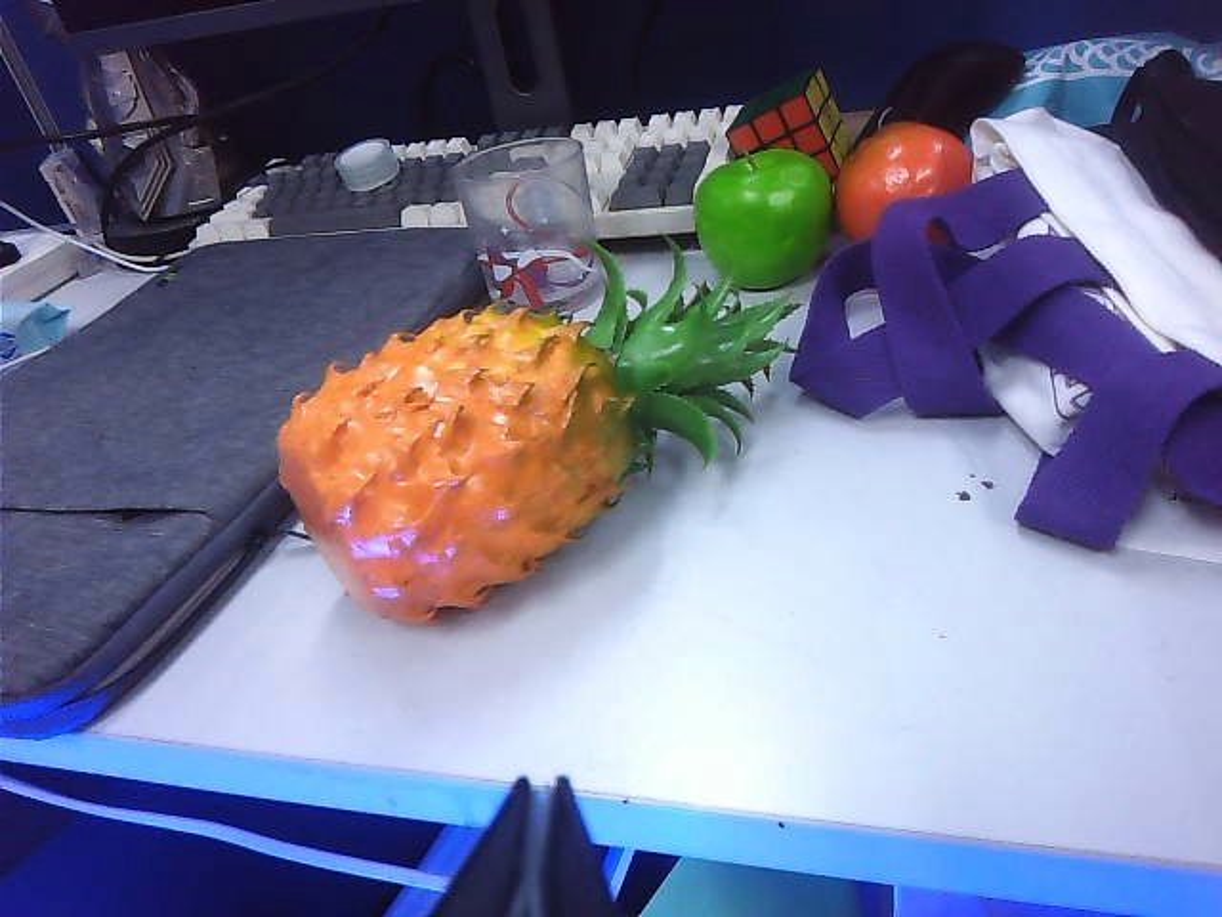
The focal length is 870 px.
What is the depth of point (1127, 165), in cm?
43.0
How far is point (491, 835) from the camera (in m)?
0.084
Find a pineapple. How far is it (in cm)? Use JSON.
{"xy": [466, 461], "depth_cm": 29.1}
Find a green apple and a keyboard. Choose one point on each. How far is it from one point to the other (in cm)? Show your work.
Green apple: at (766, 214), depth ≈ 48.6 cm
Keyboard: at (430, 184), depth ≈ 66.6 cm
Gap across the image ≈ 23.9 cm
Depth gap = 66.6 - 48.6 = 18.0 cm
Straight-line distance = √(gap across the image² + depth gap²) = √(23.9² + 18.0²) = 29.9 cm
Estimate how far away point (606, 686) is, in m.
0.292
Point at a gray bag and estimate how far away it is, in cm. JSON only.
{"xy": [153, 440], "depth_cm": 44.9}
